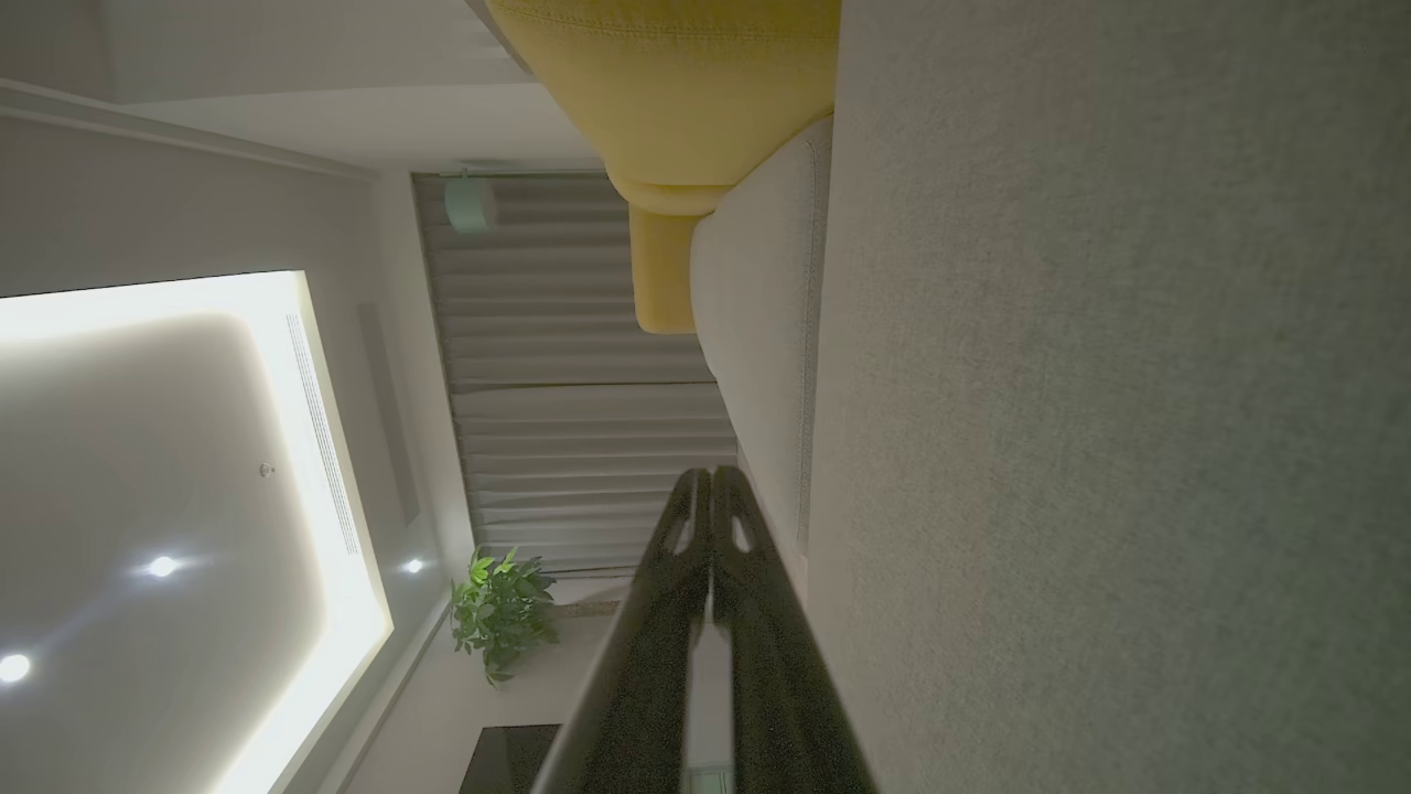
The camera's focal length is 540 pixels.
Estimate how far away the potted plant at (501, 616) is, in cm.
343.9
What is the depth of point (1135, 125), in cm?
12.9
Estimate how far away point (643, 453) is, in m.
4.16
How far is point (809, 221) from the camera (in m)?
0.60
